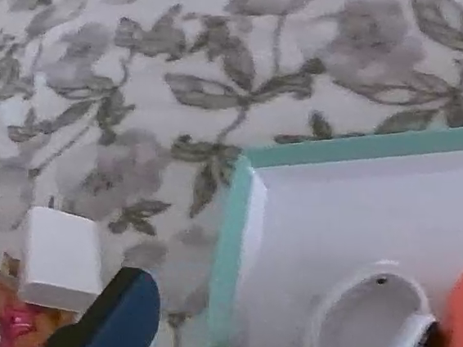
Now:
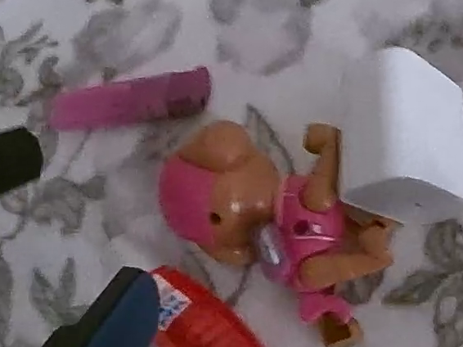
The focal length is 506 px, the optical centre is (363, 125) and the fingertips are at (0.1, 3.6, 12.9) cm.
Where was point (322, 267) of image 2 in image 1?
[21, 340]
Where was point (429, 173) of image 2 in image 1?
[56, 280]
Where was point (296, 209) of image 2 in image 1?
[9, 310]
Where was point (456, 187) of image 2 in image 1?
[83, 286]
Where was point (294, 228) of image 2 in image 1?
[10, 321]
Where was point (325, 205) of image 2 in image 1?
[21, 306]
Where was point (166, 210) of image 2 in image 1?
out of view
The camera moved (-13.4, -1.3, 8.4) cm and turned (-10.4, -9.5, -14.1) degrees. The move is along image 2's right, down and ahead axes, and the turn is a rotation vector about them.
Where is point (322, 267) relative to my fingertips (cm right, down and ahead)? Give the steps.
In image 1: (21, 340)
Lens distortion: too large to triangulate
Depth ≈ 13.8 cm
Right of the camera ≈ -1.2 cm
Down from the camera ≈ 4.0 cm
From the fingertips = (right, down, depth) - fingertips = (-1.2, 4.0, 13.8) - (0.1, 3.6, 12.9) = (-1.3, 0.4, 0.9) cm
Between the fingers? maybe
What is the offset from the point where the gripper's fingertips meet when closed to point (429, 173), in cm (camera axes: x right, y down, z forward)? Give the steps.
In image 1: (56, 280)
Lens distortion: too large to triangulate
Depth ≈ 13.3 cm
Right of the camera = (x - centre x) · depth / focal length = (429 - 363) · 13.3 / 506 = 1.7 cm
Down from the camera = (y - centre y) · depth / focal length = (173 - 125) · 13.3 / 506 = 1.3 cm
From the fingertips = (right, down, depth) - fingertips = (1.7, 1.3, 13.3) - (0.1, 3.6, 12.9) = (1.6, -2.3, 0.4) cm
Between the fingers? no
